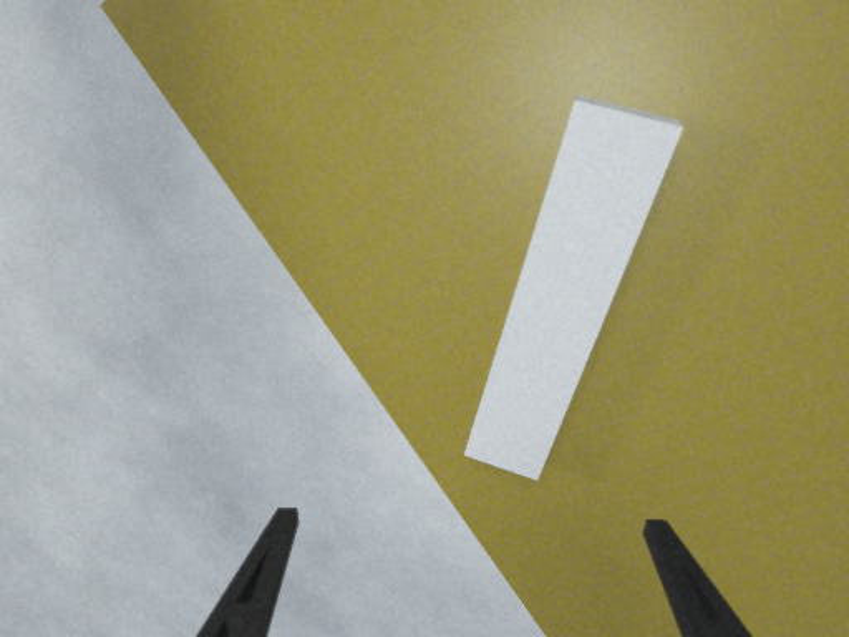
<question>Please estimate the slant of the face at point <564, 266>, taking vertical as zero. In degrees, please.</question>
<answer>90</answer>
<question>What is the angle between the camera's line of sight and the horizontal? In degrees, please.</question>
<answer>58</answer>
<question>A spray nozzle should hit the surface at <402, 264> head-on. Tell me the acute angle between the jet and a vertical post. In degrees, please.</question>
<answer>0</answer>
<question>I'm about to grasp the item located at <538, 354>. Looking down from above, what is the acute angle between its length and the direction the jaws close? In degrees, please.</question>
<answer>79</answer>
